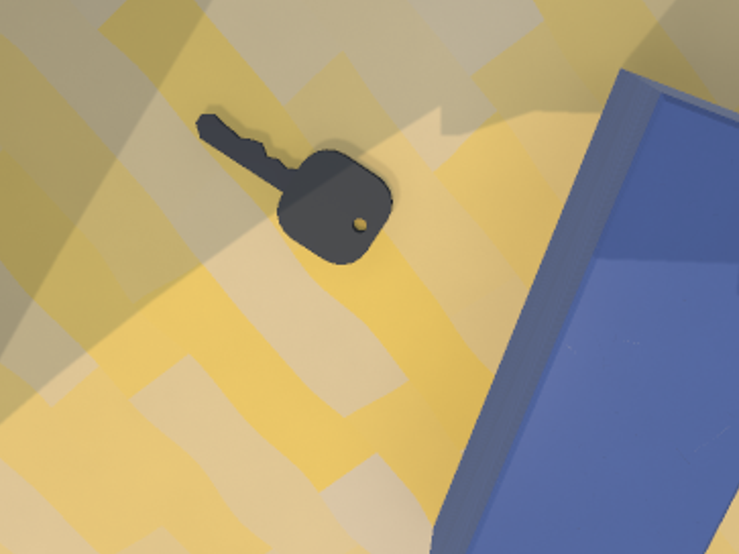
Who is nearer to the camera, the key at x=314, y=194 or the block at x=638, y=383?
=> The block
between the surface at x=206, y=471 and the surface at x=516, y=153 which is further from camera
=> The surface at x=206, y=471
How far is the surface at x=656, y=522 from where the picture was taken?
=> ~19.7 centimetres
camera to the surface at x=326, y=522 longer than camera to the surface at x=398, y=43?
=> Yes
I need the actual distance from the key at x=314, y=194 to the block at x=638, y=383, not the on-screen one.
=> ~10.6 centimetres
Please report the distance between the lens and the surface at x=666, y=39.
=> ~23.6 centimetres
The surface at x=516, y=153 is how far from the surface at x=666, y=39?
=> ~4.7 centimetres
